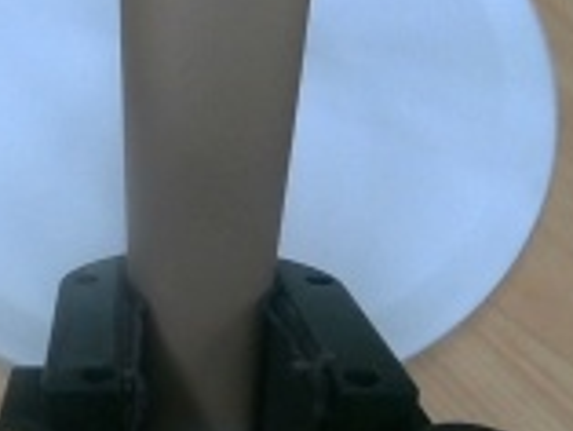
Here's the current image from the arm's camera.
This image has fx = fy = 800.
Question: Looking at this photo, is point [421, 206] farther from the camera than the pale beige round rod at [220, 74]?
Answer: Yes.

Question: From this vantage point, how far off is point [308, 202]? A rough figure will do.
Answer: It's roughly 21 centimeters from the lens.

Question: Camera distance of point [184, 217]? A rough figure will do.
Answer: It's roughly 8 centimeters from the lens.

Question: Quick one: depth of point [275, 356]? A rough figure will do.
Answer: Maybe 9 centimeters.

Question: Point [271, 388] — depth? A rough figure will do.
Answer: It's about 9 centimeters away.

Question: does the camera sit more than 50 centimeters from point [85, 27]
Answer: No.

